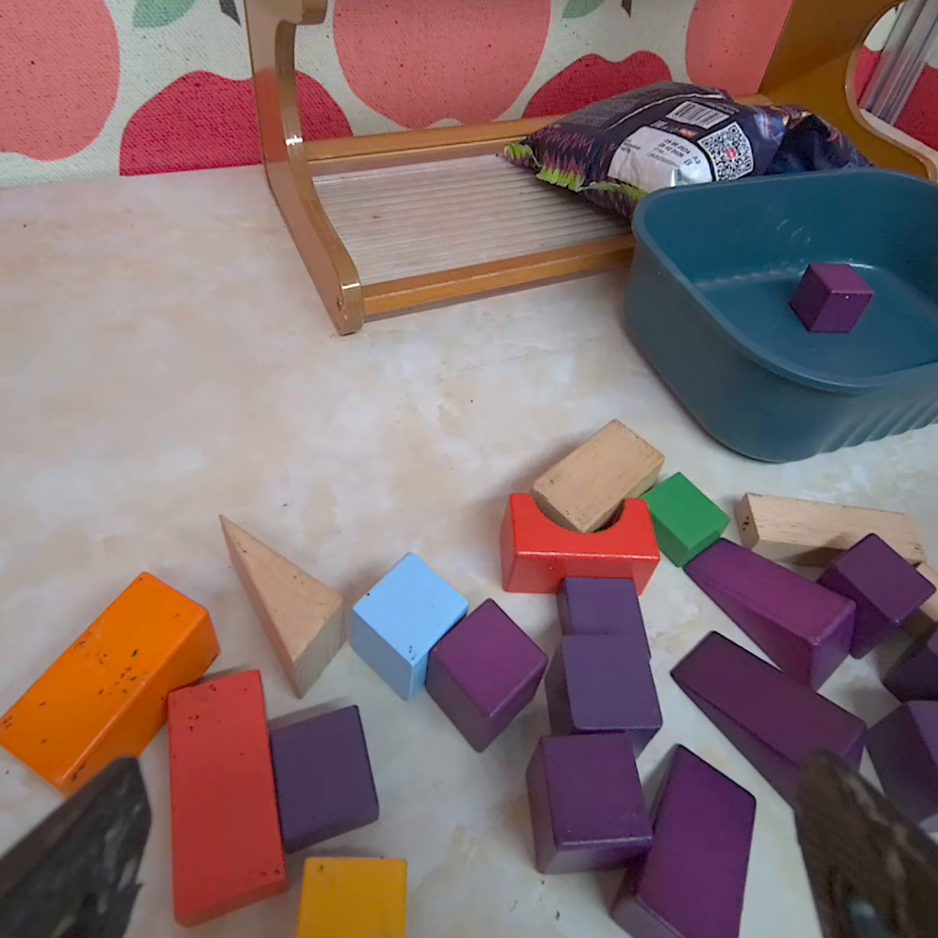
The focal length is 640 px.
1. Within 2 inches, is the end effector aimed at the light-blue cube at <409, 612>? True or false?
false
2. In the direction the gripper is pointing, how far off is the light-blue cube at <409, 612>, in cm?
Looks like 10.6 centimeters.
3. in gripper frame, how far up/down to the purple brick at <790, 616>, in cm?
The TCP, moving up or down in the tool frame to center on the purple brick at <790, 616>, needs to go 8.6 centimeters down.
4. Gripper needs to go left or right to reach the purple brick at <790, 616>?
From what I can see, right.
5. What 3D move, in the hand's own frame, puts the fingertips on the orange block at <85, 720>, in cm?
The fingertips will meet the orange block at <85, 720> after a gripper-frame move of 11.1 centimeters to the left, 7.1 centimeters down and 6.8 centimeters forward.
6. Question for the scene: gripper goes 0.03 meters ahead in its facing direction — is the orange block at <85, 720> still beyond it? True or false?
true
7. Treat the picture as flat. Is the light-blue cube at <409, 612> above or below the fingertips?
In the picture, the light-blue cube at <409, 612> is above the fingertips.
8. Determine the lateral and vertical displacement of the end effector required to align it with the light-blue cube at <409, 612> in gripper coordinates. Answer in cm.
Move the gripper 1.9 centimeters to the left and 6.7 centimeters down.
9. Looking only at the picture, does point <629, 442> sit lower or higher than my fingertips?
In the picture, point <629, 442> appears higher than the fingertips.
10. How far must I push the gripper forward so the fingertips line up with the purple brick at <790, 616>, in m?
Around 0.125 meters to go.
